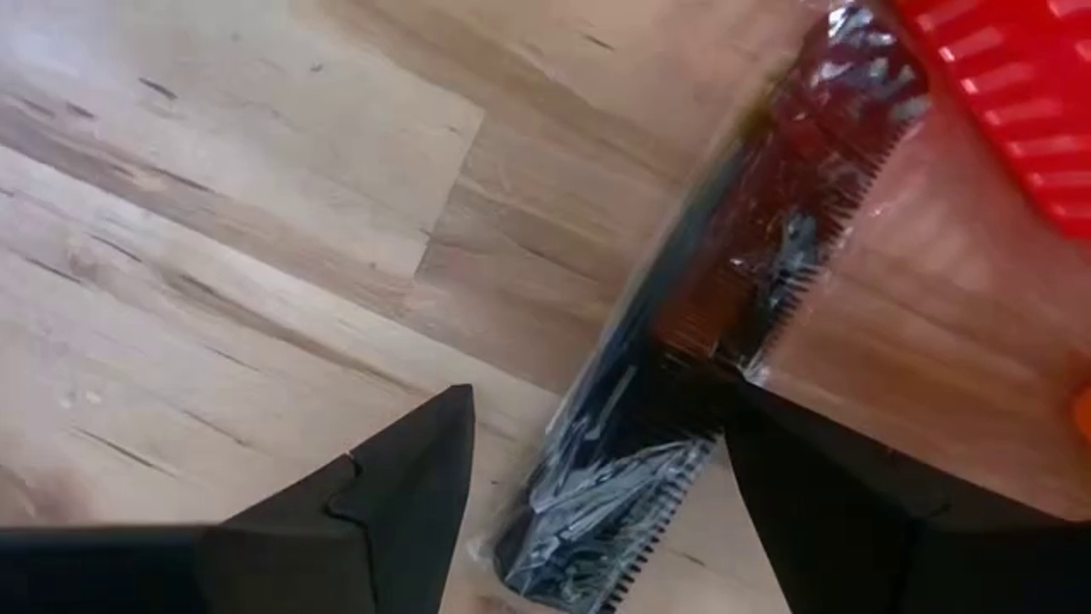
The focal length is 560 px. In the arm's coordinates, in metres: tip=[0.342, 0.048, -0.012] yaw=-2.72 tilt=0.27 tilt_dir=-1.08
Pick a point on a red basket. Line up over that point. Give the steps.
Red basket: at (1010, 45)
Where the gripper would land: (610, 402)
Offset right in the image ≈ 0.061 m
Offset up in the image ≈ 0.062 m
Image right, in the arm's axes = (cos(yaw), sin(yaw)) = (cos(-2.72), sin(-2.72)) = (-0.912, -0.409)
Image up, in the arm's axes = (-sin(yaw), cos(yaw)) = (0.409, -0.912)
Move = offset right × image right + offset up × image up = 0.061 × (-0.912, -0.409) + 0.062 × (0.409, -0.912) = (-0.030, -0.081) m
New position = tip + move = (0.342, 0.048) + (-0.030, -0.081) = (0.312, -0.033) m
Length of the move = √((-0.030)² + (-0.081)²) = 0.086 m
Lined up to begin with (within 0.02 m)? 0.086 ≥ 0.02, so no
